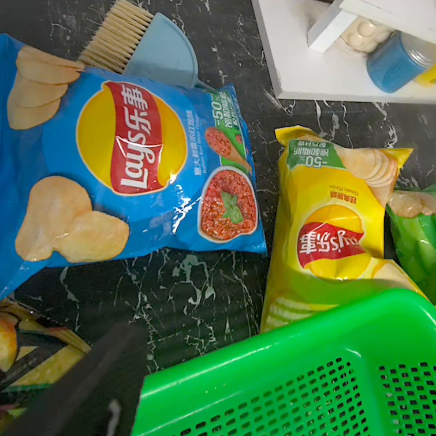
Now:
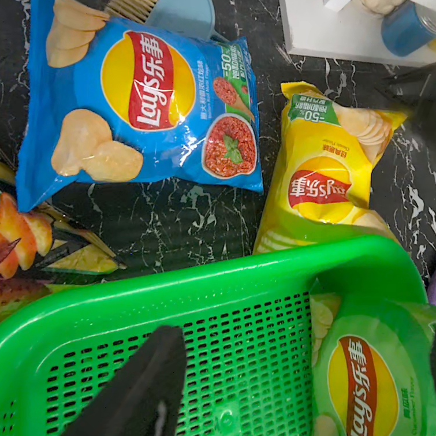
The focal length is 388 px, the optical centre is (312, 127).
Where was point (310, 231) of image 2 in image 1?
[326, 293]
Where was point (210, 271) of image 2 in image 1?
[216, 360]
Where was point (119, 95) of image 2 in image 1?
[99, 156]
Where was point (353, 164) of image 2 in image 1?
[364, 210]
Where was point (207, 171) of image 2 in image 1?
[204, 235]
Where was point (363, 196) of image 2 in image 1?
[377, 245]
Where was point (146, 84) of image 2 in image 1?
[131, 140]
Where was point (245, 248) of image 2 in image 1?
[250, 322]
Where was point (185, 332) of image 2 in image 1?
out of view
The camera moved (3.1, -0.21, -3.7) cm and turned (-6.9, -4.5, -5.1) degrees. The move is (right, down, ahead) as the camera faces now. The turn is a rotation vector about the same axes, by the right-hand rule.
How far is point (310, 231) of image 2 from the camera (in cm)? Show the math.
Same point in image 1: (326, 293)
Lens distortion: small, but non-square pixels can throw off triangulation
Estimated depth ≈ 38.0 cm
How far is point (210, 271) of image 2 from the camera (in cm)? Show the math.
Same point in image 1: (216, 360)
Lens distortion: small, but non-square pixels can throw off triangulation
Estimated depth ≈ 30.3 cm
